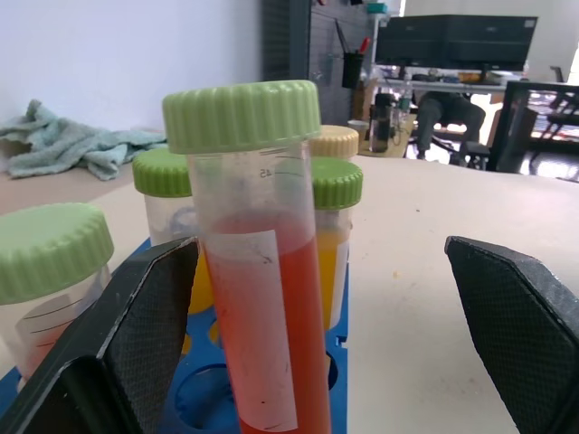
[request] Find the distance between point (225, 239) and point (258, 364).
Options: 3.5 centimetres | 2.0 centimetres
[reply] 3.5 centimetres
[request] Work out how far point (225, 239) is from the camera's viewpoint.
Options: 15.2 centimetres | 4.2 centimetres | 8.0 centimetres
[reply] 8.0 centimetres
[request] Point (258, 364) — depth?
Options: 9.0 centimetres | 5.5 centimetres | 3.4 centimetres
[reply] 9.0 centimetres
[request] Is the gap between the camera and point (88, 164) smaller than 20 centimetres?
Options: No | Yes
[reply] No
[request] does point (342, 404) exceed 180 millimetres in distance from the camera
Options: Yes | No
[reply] No
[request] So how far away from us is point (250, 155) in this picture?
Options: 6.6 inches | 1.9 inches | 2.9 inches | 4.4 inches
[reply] 2.9 inches
